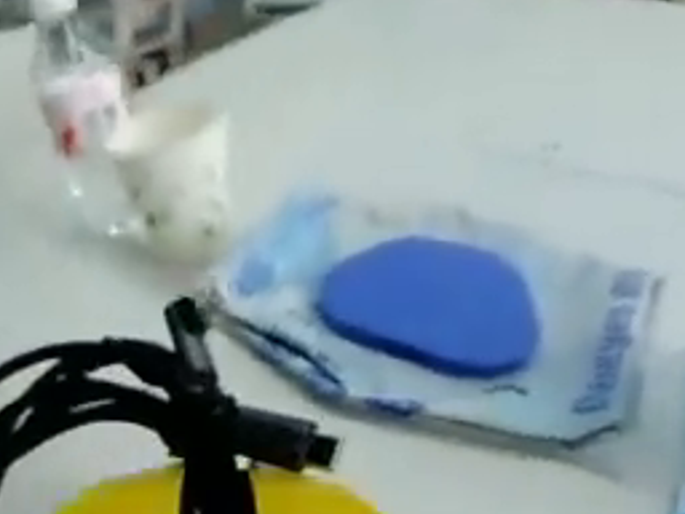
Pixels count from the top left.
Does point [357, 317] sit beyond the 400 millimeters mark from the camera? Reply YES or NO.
NO
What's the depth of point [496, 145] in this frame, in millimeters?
402 millimeters, roughly.
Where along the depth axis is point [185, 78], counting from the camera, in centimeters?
It's roughly 66.8 centimeters from the lens.
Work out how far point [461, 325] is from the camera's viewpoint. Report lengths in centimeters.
24.4 centimeters from the camera.
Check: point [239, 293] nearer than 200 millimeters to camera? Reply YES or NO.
NO
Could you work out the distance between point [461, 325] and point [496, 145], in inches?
It comes to 7.9 inches.
